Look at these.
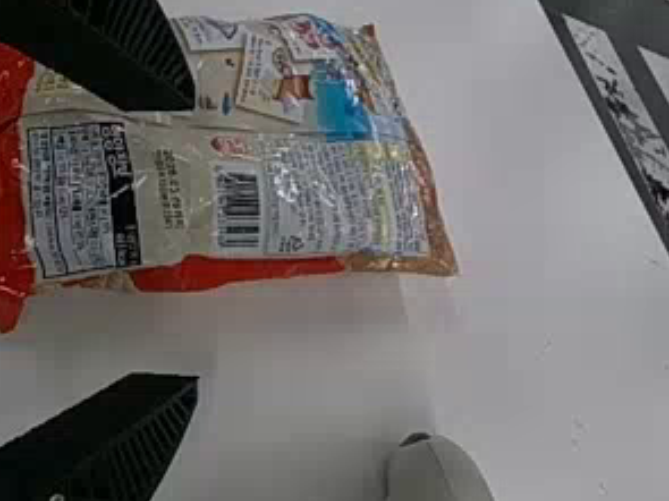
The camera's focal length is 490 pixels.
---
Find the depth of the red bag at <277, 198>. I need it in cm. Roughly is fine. 21 cm
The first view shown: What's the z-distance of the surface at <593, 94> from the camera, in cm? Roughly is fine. 225 cm
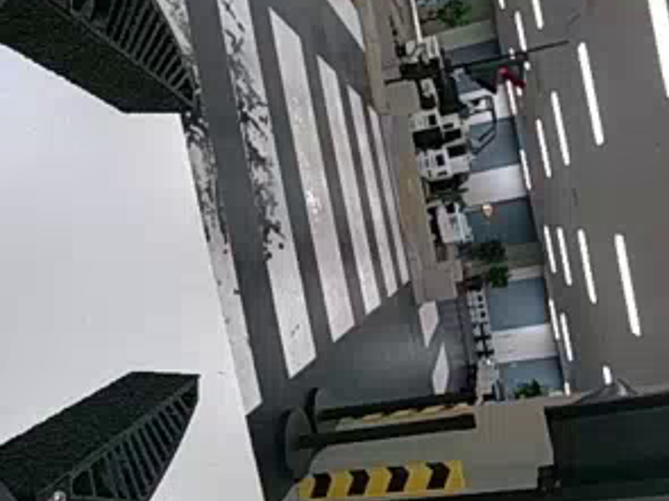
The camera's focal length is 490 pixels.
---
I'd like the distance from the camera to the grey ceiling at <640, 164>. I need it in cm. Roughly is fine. 454 cm
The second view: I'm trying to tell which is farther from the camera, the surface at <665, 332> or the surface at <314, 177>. the surface at <665, 332>
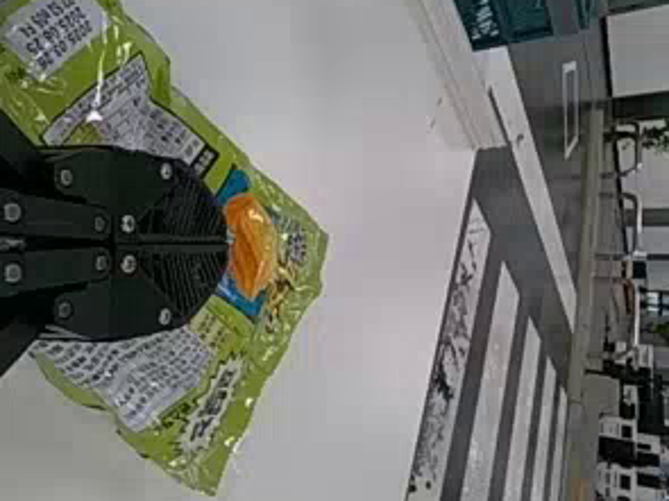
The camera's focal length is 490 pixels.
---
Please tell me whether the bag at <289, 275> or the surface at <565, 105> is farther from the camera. the surface at <565, 105>
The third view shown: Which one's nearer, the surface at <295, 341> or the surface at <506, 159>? the surface at <295, 341>
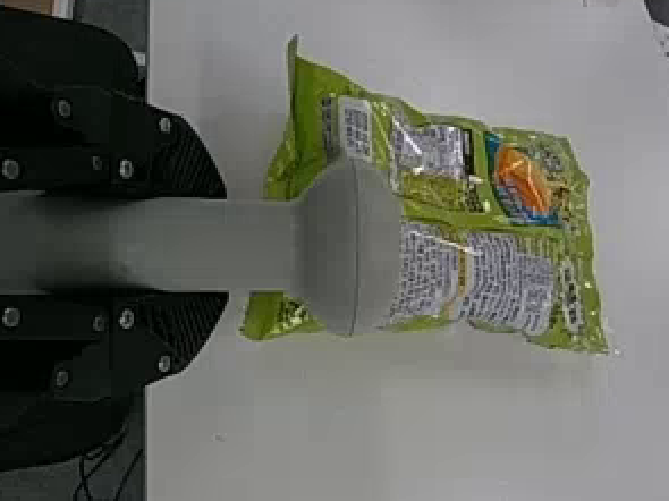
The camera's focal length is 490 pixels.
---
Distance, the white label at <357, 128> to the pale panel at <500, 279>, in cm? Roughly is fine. 12 cm
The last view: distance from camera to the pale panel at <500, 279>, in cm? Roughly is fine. 27 cm
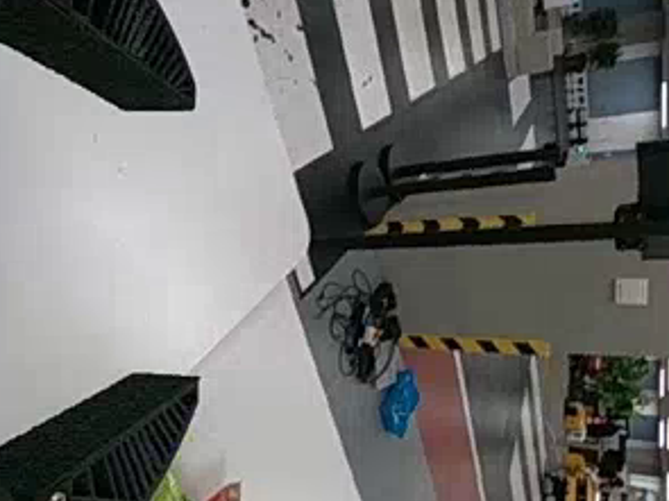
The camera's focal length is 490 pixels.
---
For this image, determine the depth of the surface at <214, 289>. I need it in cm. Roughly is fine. 48 cm
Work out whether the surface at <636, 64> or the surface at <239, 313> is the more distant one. the surface at <636, 64>
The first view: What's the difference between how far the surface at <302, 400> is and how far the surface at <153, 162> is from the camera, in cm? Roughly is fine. 3 cm
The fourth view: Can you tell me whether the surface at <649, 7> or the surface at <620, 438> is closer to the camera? the surface at <620, 438>
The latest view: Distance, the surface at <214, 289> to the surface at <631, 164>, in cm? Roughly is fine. 266 cm
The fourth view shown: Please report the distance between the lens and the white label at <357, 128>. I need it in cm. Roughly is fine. 27 cm
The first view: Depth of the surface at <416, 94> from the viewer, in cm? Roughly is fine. 37 cm
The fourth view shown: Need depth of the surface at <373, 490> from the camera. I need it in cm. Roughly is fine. 26 cm
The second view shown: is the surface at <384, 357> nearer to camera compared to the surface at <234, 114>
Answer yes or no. no
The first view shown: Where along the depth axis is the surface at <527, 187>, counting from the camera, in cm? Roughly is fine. 38 cm
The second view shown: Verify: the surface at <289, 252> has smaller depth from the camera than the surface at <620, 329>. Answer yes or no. yes
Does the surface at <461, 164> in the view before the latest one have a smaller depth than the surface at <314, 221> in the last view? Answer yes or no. yes
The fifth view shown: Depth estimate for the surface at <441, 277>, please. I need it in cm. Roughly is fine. 239 cm
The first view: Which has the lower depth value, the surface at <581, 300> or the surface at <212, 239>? the surface at <212, 239>
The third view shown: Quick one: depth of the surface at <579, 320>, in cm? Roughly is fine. 610 cm
